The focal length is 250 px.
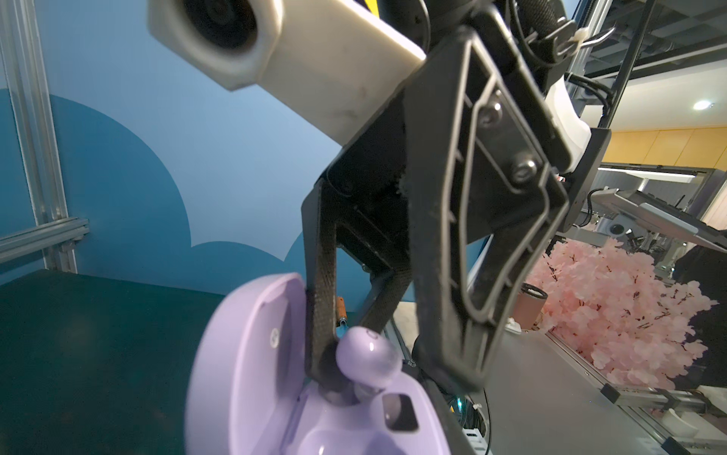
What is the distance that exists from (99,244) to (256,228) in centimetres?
34.0

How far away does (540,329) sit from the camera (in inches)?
30.89

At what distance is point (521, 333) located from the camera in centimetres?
74.0

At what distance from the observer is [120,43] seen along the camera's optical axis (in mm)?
449

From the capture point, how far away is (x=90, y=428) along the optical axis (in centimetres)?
30.0

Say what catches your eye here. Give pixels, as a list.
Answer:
- lavender earbud [367, 356]

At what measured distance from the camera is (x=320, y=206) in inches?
4.41

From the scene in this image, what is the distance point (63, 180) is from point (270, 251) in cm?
41.9

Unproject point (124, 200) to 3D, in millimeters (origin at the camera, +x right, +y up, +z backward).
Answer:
(-497, 105, -543)

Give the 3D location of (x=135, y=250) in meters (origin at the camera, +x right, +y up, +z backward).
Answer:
(-0.505, 0.006, -0.581)

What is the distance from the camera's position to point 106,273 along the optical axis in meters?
0.588

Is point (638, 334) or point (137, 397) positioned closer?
point (137, 397)

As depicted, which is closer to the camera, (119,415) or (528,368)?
(119,415)

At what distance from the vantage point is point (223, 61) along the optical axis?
8.2 centimetres

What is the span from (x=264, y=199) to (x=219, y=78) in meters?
0.521

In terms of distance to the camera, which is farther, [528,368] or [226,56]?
[528,368]

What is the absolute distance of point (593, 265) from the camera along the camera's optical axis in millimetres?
752

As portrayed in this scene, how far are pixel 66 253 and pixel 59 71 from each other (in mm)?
331
